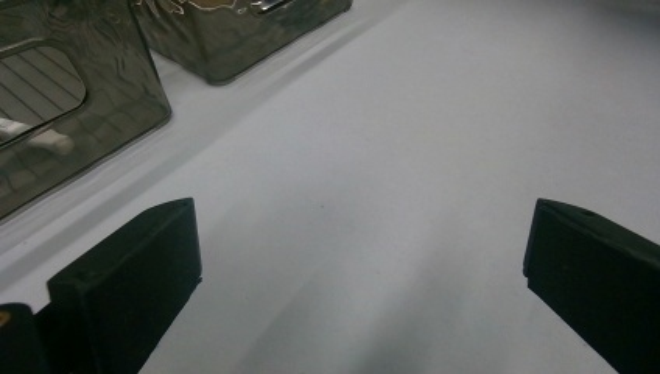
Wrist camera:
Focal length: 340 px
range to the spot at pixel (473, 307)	13.5 cm
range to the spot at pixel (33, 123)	13.7 cm
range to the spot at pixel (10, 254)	13.9 cm
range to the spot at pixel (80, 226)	14.8 cm
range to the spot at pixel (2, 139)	13.1 cm
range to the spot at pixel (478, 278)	14.3 cm
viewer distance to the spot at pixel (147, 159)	17.3 cm
